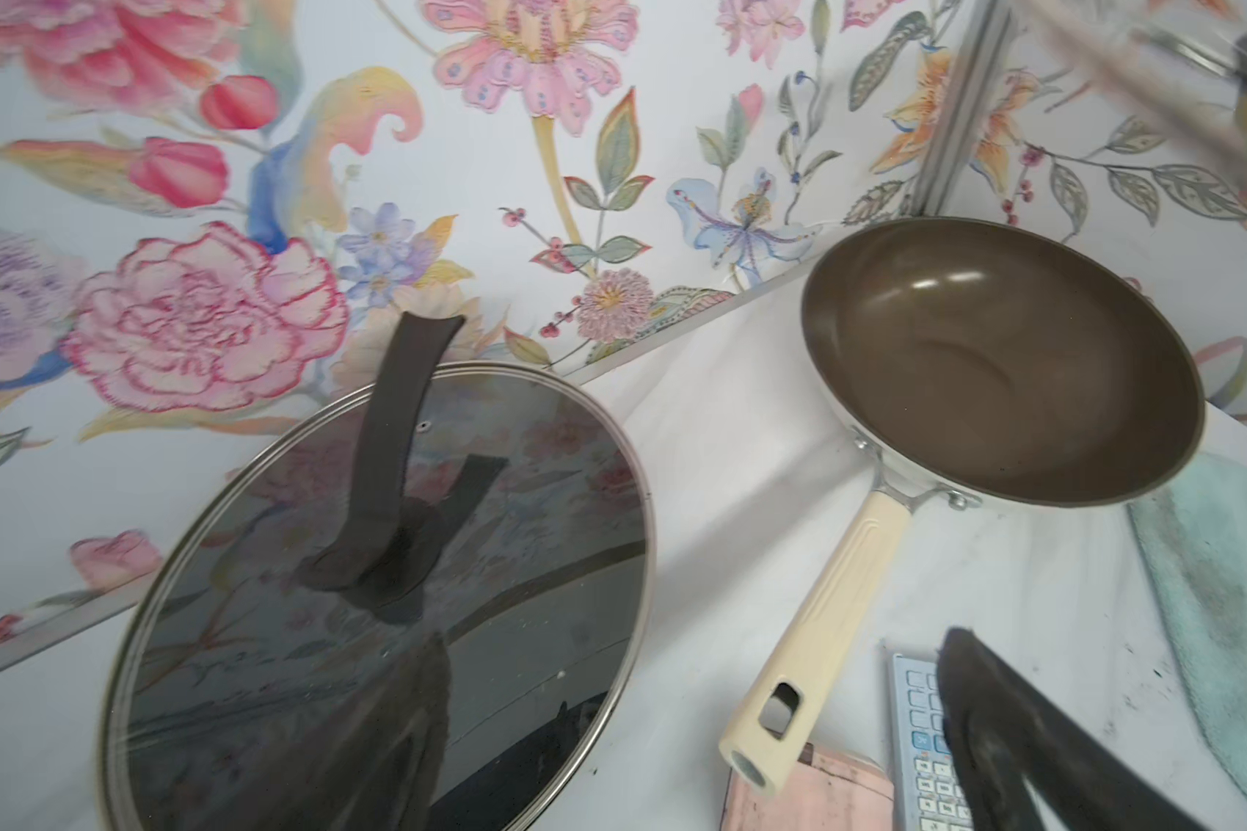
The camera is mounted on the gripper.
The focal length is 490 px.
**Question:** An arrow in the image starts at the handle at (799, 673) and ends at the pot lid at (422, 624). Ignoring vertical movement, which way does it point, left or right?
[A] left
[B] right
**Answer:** [A]

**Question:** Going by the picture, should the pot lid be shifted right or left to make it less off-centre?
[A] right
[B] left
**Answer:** [A]

